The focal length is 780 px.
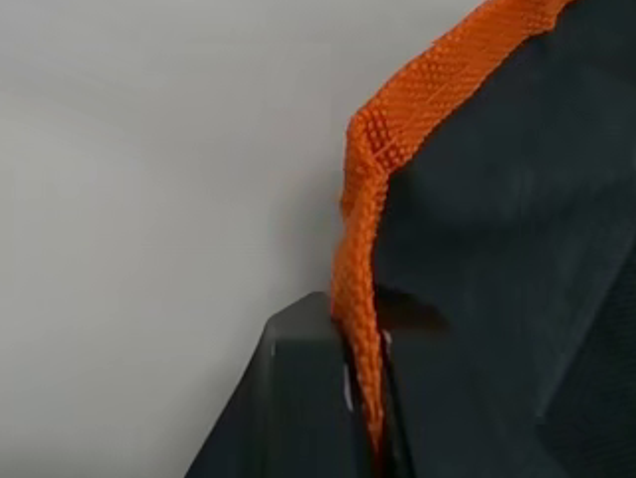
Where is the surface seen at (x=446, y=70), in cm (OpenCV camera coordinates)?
(1.8, -2.4, 11.2)

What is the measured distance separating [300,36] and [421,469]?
10.3 cm

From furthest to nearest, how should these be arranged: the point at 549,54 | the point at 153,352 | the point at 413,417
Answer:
the point at 549,54 → the point at 153,352 → the point at 413,417

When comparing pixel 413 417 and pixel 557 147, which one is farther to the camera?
pixel 557 147

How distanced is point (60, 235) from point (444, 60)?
0.061m

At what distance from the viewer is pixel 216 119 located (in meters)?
0.132

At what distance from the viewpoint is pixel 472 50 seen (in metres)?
0.120

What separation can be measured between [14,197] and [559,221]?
0.283 ft

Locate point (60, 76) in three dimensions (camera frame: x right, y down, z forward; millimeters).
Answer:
(-42, -27, 126)

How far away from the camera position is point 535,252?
12.6cm

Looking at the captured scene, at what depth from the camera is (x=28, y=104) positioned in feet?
0.398

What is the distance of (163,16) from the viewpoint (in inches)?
5.52

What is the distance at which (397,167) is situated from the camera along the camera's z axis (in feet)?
0.341

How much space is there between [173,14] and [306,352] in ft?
0.293

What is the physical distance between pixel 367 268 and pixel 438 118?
3.6 centimetres

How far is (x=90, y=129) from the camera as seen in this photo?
123 mm

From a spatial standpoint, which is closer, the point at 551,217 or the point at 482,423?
the point at 482,423

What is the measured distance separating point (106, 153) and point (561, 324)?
78 mm

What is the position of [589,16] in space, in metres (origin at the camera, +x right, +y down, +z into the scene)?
(0.051, -0.042, 0.150)

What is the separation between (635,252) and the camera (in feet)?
0.459

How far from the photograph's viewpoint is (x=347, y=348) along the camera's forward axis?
7.4 cm

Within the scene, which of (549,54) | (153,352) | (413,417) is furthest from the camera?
(549,54)
